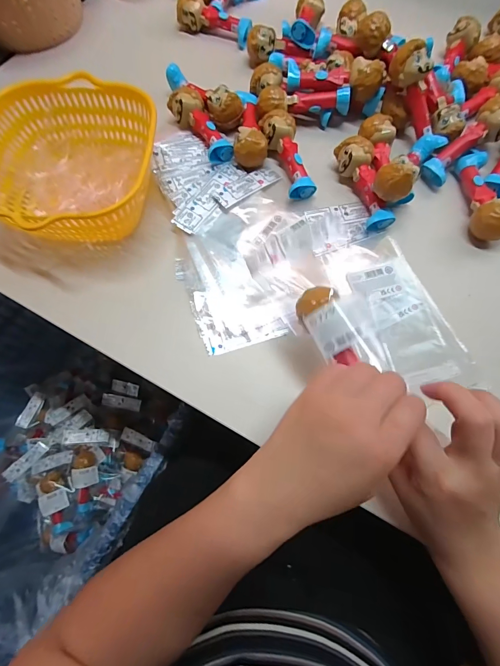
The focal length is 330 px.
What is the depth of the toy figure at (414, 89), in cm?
41.1
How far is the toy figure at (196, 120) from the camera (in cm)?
43.1
